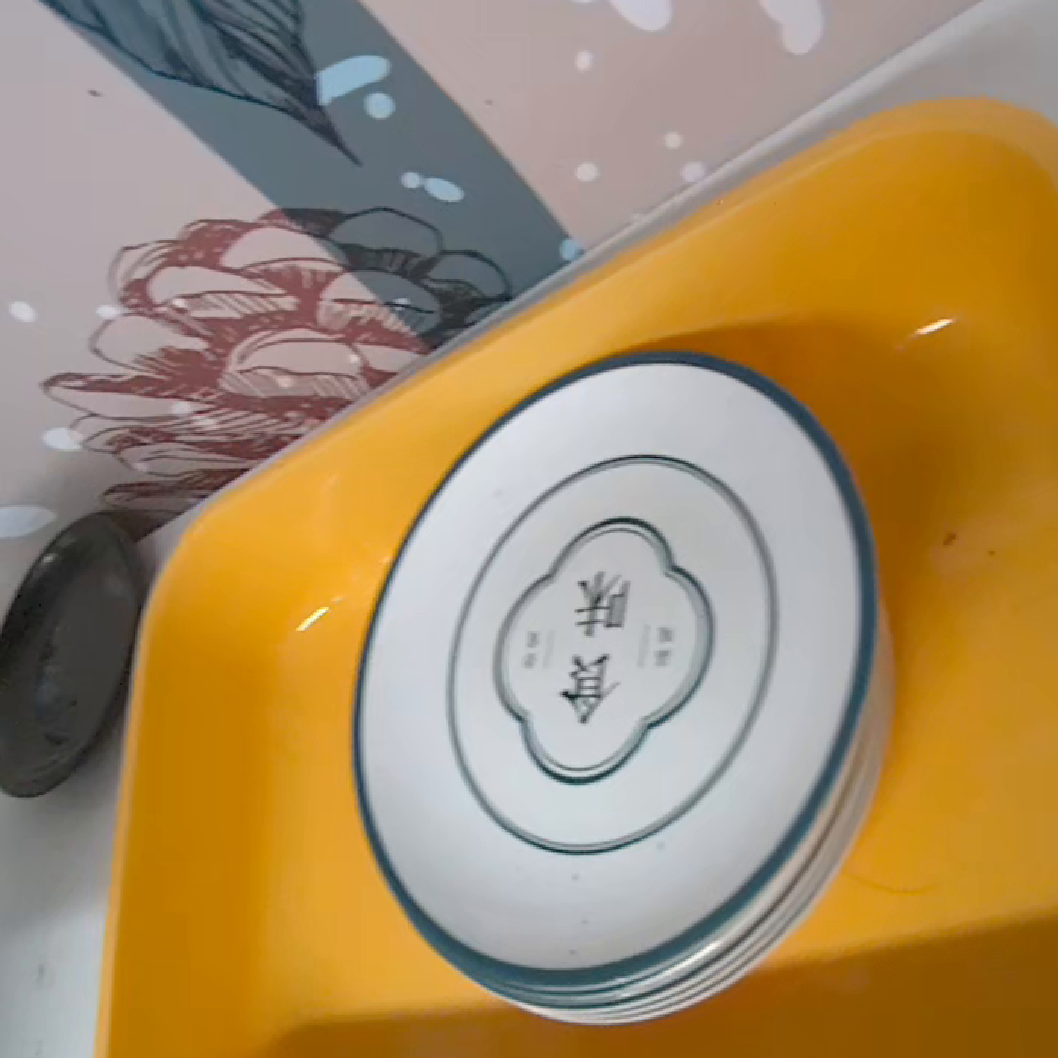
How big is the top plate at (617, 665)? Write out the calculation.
Real size ~ 17.8 cm
Edge pixels: (517, 984), (713, 360)
Size in pixels = sqrt((713 - 517)**2 + (984 - 360)**2) = 654 px
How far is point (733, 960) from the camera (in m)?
0.266
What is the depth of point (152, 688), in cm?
40.0
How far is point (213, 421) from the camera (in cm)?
52.5
